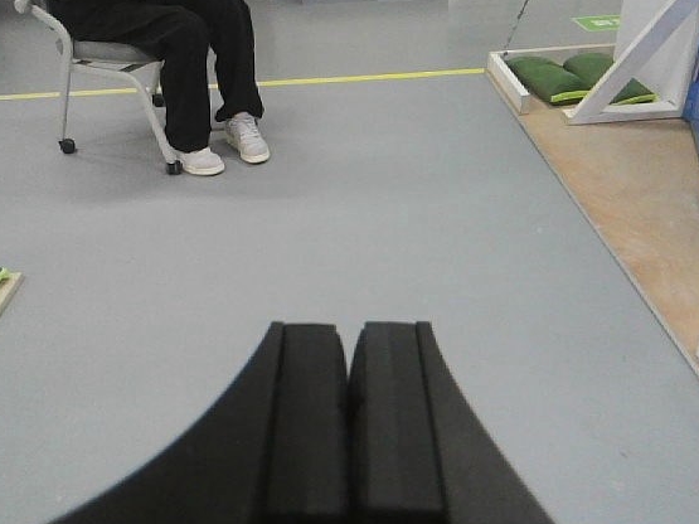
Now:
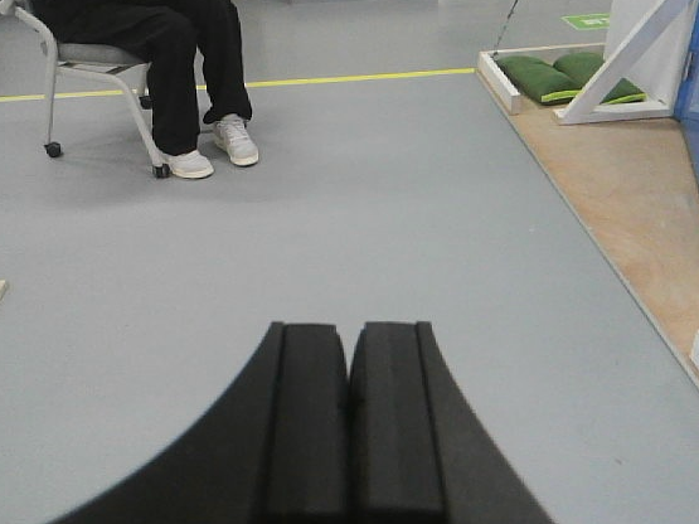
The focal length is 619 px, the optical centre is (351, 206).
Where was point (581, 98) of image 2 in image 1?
[590, 99]
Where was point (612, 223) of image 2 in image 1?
[620, 222]
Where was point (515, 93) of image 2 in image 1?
[525, 93]
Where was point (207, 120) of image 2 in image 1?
[218, 118]
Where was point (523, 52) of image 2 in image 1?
[533, 52]
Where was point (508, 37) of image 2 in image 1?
[517, 37]
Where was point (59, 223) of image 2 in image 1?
[74, 218]
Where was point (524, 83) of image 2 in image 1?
[534, 83]
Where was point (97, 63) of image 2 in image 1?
[111, 61]
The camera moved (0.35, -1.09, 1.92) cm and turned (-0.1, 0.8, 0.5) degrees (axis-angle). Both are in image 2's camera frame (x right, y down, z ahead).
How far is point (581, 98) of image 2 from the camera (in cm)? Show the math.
Match in image 1: (590, 99)
Lens distortion: small
Without the rotation = (590, 99) rotated by (0.1, -0.8, -0.5) degrees = (579, 96)
Shift in x = 579 - 581 = -2 px, too small to triangulate
Depth by eye ≈ 222.8 cm
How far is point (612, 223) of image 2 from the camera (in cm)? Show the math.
Match in image 1: (620, 222)
Lens distortion: small
Without the rotation = (620, 222) rotated by (0.1, -0.8, -0.5) degrees = (610, 219)
Shift in y = 219 - 223 = -4 px, too small to triangulate
Depth by eye ≈ 172.4 cm
